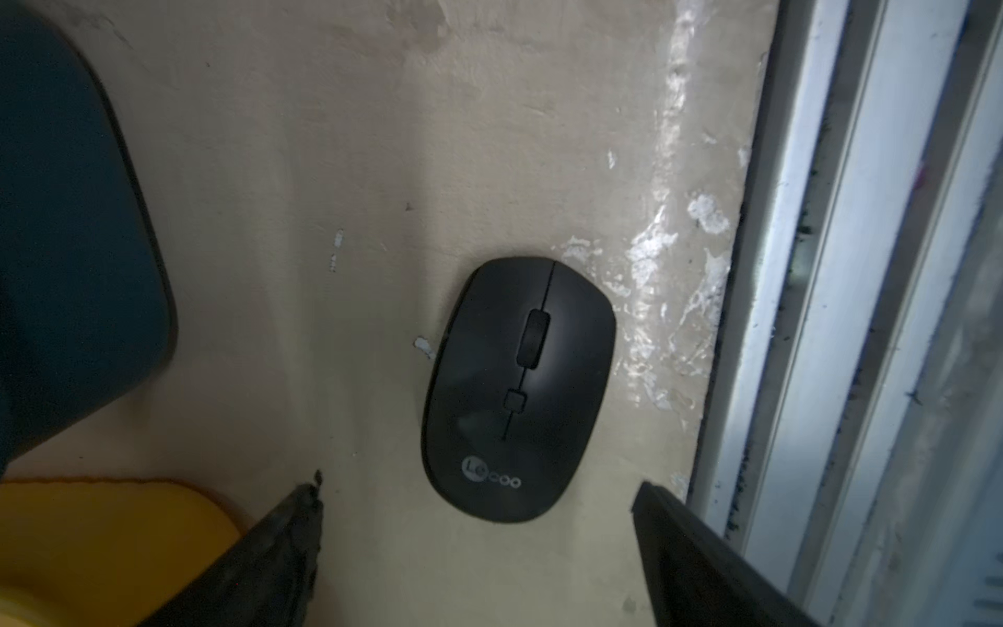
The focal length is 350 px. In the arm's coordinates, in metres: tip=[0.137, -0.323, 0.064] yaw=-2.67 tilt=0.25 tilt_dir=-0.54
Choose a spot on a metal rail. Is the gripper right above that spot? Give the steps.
Metal rail: pixel (813, 325)
Where the gripper would land: (496, 450)
Gap right in the image ≈ 0.106 m
Gap up in the image ≈ 0.037 m
Image right, in the arm's axes = (cos(yaw), sin(yaw)) = (cos(-2.67), sin(-2.67)) = (-0.891, -0.454)
Image up, in the arm's axes = (-sin(yaw), cos(yaw)) = (0.454, -0.891)
Move = gap right * image right + gap up * image up = 0.106 * (-0.891, -0.454) + 0.037 * (0.454, -0.891) = (-0.078, -0.081) m
New position = tip + move = (0.137, -0.323) + (-0.078, -0.081) = (0.059, -0.404) m
Distance to move = sqrt((-0.078)^2 + (-0.081)^2) = 0.112 m
Lined up (within 0.02 m)? 0.112 >= 0.02, so no
